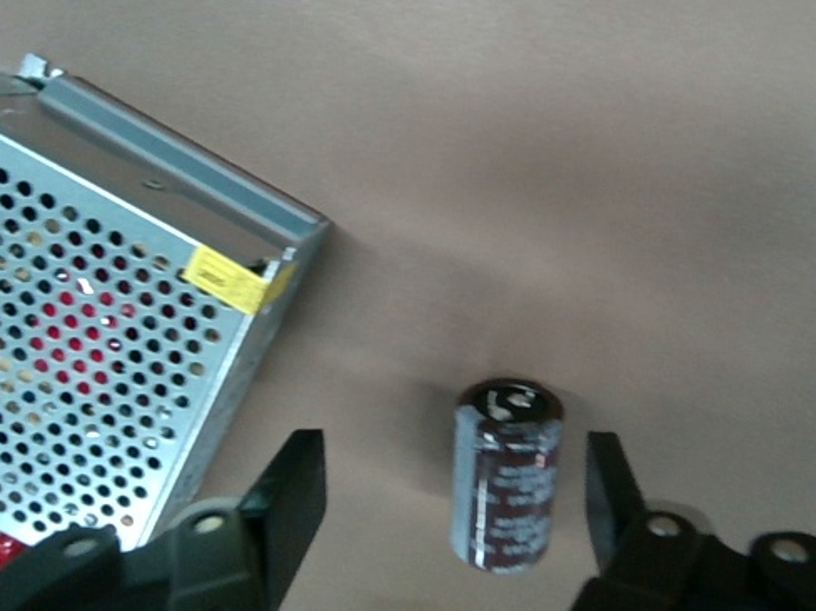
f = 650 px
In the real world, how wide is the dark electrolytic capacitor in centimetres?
2.9cm.
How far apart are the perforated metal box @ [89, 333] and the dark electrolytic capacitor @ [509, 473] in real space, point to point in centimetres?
11.3cm.
